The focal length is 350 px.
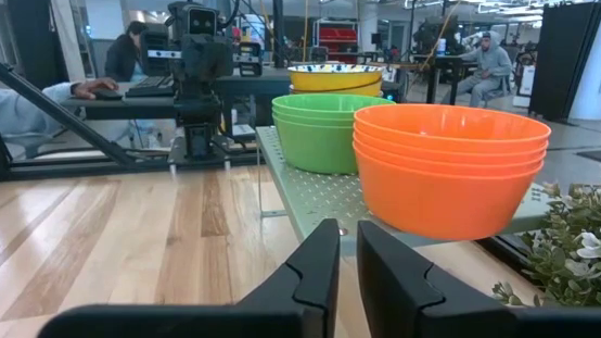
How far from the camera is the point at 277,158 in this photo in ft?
1.201

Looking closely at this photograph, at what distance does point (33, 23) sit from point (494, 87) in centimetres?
529.7

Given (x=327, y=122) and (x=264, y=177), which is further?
(x=264, y=177)

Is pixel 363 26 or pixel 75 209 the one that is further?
pixel 363 26

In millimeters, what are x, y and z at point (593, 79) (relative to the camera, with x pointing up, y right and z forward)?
(1143, 3765, 4345)

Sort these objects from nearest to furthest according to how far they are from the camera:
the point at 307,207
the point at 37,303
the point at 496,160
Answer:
the point at 496,160 → the point at 307,207 → the point at 37,303

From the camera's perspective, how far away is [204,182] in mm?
670

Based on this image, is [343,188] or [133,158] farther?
[133,158]

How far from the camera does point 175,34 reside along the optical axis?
0.601 m

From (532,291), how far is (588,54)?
5448mm

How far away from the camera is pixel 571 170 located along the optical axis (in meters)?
3.131

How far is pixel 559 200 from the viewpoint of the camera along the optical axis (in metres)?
0.219

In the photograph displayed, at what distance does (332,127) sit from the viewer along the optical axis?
0.291 meters

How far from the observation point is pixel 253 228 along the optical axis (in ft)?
1.642

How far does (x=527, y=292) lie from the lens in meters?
0.359

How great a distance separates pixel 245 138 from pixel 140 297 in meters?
0.565

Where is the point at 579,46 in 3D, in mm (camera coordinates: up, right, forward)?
(1540, 3506, 4263)

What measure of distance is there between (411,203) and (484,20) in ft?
16.514

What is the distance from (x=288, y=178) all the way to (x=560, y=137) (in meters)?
4.882

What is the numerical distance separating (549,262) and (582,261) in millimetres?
26

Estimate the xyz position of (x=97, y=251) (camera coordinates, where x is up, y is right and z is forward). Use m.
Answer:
(-0.103, -0.254, 0.443)

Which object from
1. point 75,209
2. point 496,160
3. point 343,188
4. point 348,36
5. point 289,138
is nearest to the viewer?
point 496,160

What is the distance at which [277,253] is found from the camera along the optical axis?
43.9cm
